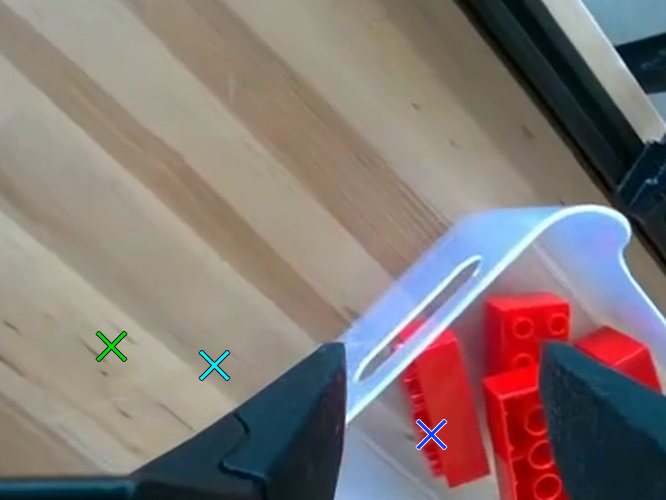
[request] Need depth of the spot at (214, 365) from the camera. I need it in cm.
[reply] 24.2 cm
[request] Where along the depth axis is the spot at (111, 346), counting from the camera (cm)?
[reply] 23.6 cm
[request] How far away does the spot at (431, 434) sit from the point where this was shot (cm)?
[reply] 22.6 cm
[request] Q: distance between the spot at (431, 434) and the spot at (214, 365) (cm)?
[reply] 9.7 cm
